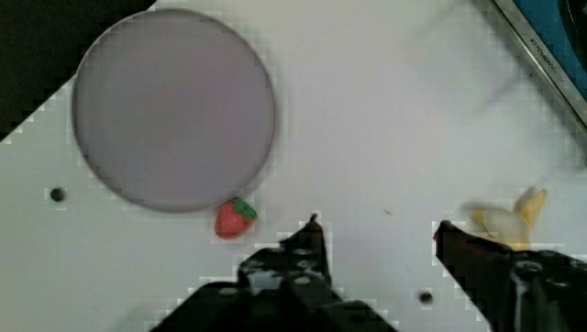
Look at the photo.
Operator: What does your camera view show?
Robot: A white surface holds a round greyish-purple plate, a red strawberry with a green top and a small yellow and pale object, with black gripper fingers at the bottom and part of a blue and silver object at the top right.
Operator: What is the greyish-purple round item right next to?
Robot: It is right next to a red strawberry.
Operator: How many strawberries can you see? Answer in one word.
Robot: One
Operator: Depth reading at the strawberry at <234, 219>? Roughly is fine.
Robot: 52cm
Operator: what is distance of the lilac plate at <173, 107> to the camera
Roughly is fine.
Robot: 50cm
